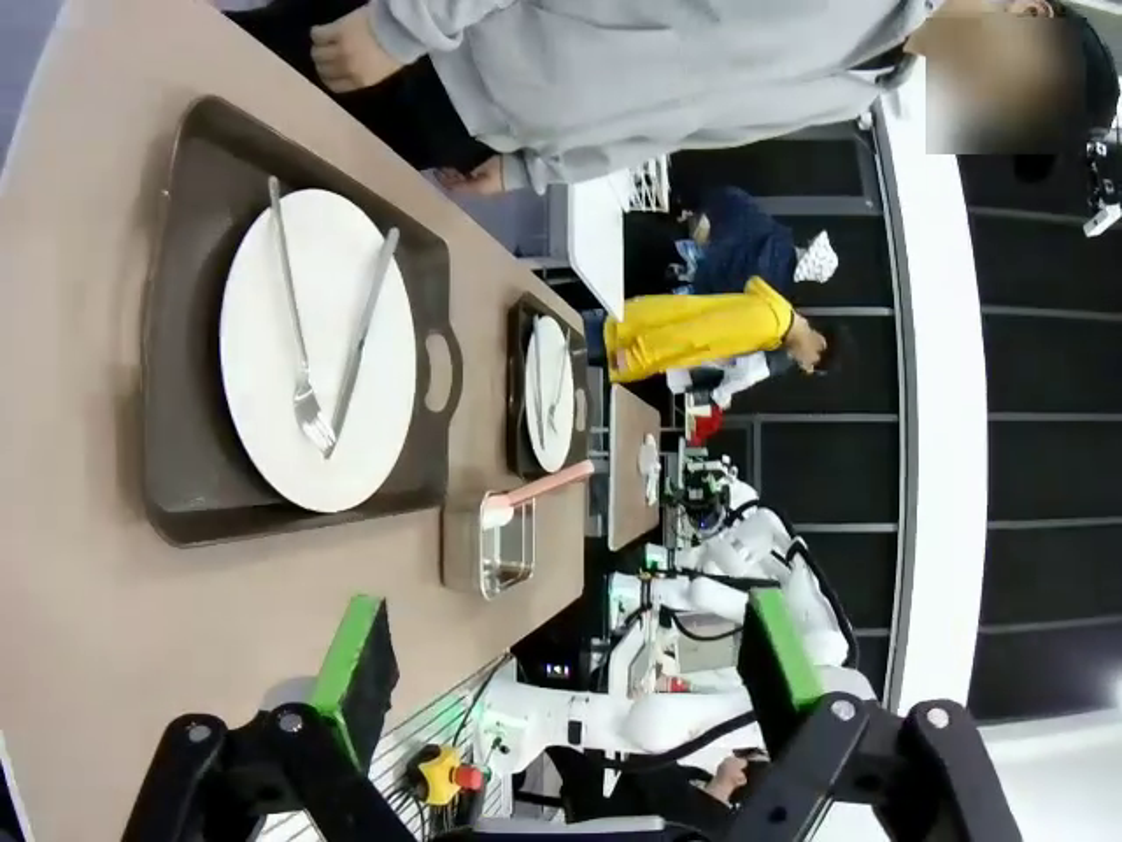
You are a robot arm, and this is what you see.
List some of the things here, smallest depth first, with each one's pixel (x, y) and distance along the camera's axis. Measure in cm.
1. brown serving tray: [200, 486]; 37.3 cm
2. silver fork: [309, 416]; 47.9 cm
3. white round plate: [333, 246]; 48.1 cm
4. silver knife: [349, 376]; 53.4 cm
5. pink handled brush: [577, 472]; 72.3 cm
6. red emergency stop button: [470, 777]; 87.5 cm
7. brown serving tray: [521, 460]; 94.6 cm
8. white round plate: [551, 449]; 105.2 cm

